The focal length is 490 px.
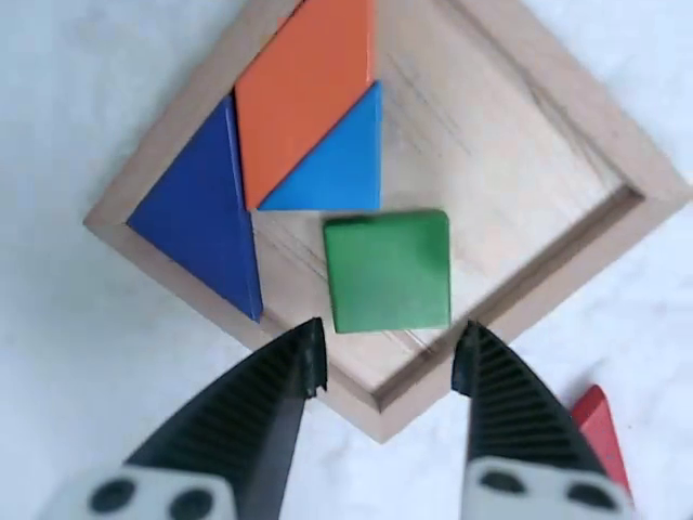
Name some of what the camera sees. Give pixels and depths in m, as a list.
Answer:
- green square (387, 272): 0.144 m
- tray (574, 98): 0.127 m

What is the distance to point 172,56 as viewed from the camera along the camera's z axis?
0.13 metres

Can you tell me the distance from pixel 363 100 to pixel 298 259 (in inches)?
2.01

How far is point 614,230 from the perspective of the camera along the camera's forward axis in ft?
0.46

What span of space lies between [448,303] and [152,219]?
0.09 meters

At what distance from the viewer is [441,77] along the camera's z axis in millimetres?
129

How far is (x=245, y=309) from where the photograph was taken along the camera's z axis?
0.15 metres

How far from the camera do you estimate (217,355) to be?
0.17 metres

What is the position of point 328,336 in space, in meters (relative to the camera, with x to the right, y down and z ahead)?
(-0.010, 0.025, 0.159)

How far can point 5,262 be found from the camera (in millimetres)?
154

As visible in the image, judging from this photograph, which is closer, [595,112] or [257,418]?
[257,418]

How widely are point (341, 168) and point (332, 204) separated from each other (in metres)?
0.01

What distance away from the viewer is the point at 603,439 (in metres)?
0.16

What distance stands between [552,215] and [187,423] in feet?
0.36

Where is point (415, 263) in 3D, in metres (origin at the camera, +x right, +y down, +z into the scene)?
(0.017, 0.001, 0.143)

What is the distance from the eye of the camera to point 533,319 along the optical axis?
0.15 meters

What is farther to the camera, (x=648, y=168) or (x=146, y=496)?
(x=648, y=168)

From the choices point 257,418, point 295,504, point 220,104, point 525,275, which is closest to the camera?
point 257,418
